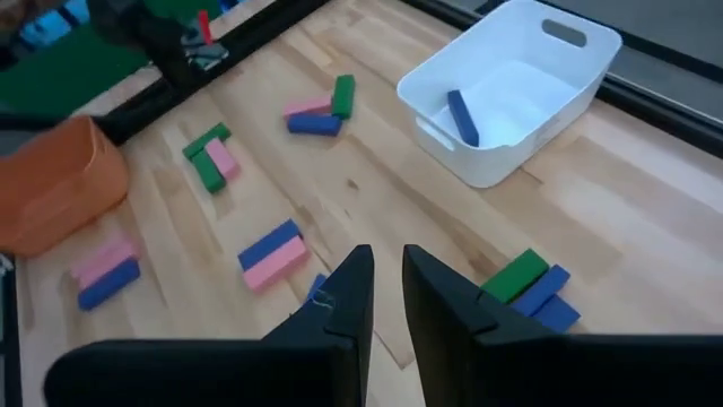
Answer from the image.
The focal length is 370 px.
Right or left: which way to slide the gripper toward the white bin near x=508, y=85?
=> From what I can see, right.
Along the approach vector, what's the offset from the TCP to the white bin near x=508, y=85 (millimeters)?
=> 382 mm forward.
